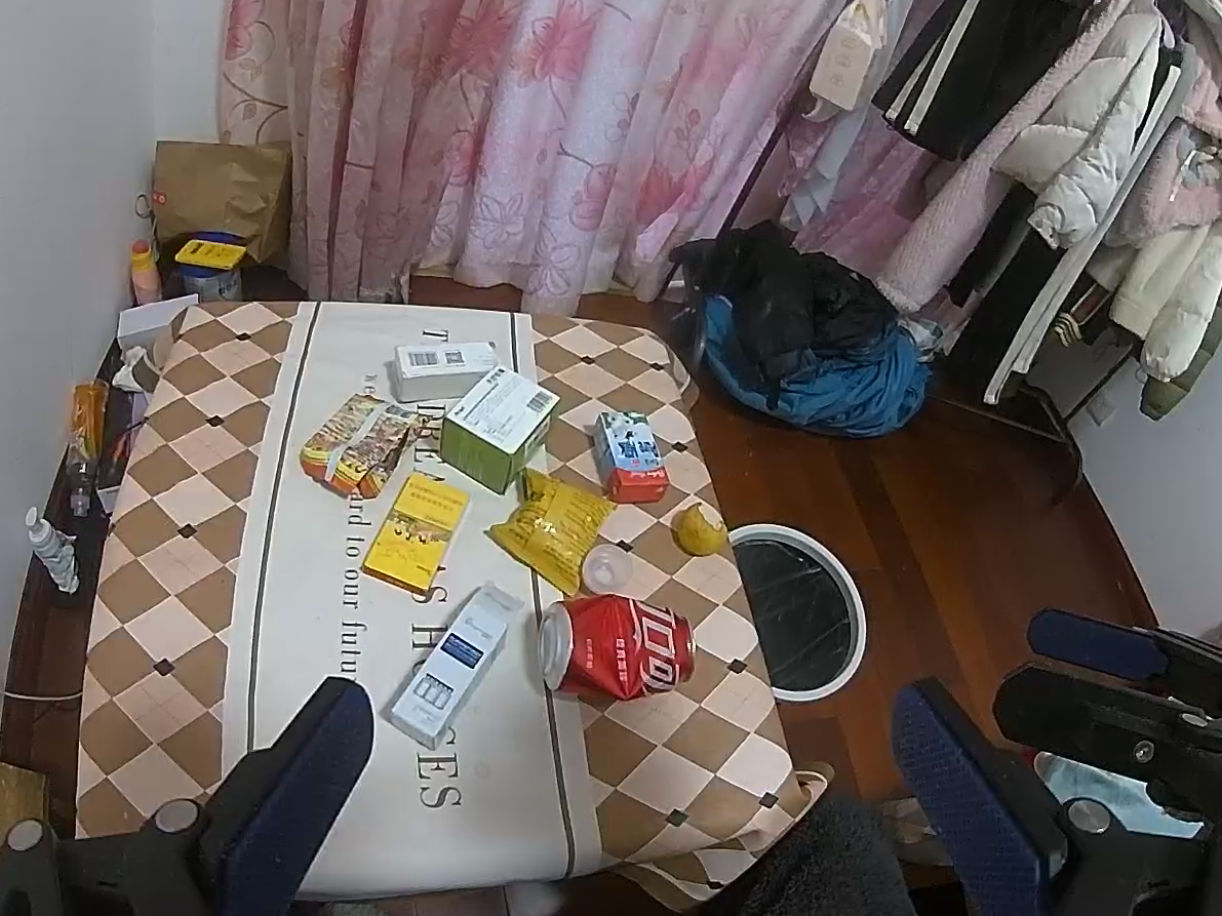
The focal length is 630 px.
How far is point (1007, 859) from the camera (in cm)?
6.7
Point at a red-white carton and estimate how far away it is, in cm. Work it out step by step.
Position in the image: (629, 456)
Endpoints: (598, 466), (657, 448)
Apparent span = sqrt((657 - 598)^2 + (466 - 448)^2) = 62 px
Physical span ≈ 5.9 cm
Distance = focal length * physical span / apparent span = 630 * 5.9 / 62 = 60.0 cm
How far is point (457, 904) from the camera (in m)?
0.669
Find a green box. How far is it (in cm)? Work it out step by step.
Position in the image: (500, 428)
Endpoints: (465, 473), (523, 377)
Apparent span = sqrt((523 - 465)^2 + (473 - 377)^2) = 112 px
Physical span ≈ 10.0 cm
Distance = focal length * physical span / apparent span = 630 * 10.0 / 112 = 56.2 cm
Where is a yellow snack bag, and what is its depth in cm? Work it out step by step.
Position in the image: (556, 516)
Endpoints: (531, 569), (567, 485)
Apparent span = sqrt((567 - 531)^2 + (569 - 485)^2) = 91 px
Physical span ≈ 7.6 cm
Distance = focal length * physical span / apparent span = 630 * 7.6 / 91 = 52.6 cm
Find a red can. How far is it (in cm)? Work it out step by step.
Position in the image: (618, 647)
Endpoints: (619, 700), (628, 598)
Apparent span = sqrt((628 - 619)^2 + (700 - 598)^2) = 102 px
Physical span ≈ 7.7 cm
Distance = focal length * physical span / apparent span = 630 * 7.7 / 102 = 47.6 cm
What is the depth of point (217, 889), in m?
0.057
